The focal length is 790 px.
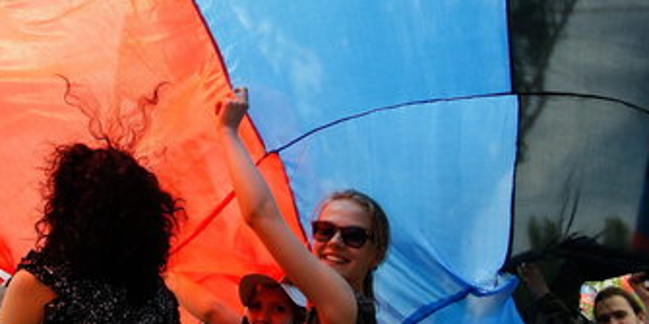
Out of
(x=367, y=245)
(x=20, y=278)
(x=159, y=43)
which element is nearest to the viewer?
(x=20, y=278)

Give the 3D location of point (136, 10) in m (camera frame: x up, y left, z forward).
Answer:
(0.48, 0.60, 2.47)

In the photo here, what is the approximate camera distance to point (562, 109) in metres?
2.78

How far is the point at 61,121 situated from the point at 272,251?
43.2 inches

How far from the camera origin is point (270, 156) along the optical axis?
3009mm

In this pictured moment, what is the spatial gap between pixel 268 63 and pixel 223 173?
42 cm

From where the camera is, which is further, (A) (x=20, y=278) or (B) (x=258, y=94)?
(B) (x=258, y=94)

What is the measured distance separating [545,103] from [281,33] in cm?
95

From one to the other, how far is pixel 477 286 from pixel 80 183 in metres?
1.99

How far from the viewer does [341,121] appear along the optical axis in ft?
9.82

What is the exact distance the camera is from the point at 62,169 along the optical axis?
1754 mm

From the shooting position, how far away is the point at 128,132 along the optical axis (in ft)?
8.57

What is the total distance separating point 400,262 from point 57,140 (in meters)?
1.44

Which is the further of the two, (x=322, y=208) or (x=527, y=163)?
(x=527, y=163)

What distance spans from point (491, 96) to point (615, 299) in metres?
1.80

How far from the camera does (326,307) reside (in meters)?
1.83

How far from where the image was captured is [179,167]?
8.95ft

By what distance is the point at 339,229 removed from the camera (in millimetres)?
2166

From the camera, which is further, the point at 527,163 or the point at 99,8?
the point at 527,163

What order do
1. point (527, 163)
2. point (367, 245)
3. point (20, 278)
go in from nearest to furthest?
point (20, 278)
point (367, 245)
point (527, 163)

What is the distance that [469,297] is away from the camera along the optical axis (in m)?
3.34

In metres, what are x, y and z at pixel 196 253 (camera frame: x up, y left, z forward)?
(-0.34, 0.47, 2.89)

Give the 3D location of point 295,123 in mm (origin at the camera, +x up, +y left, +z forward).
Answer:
(142, 109, 2912)
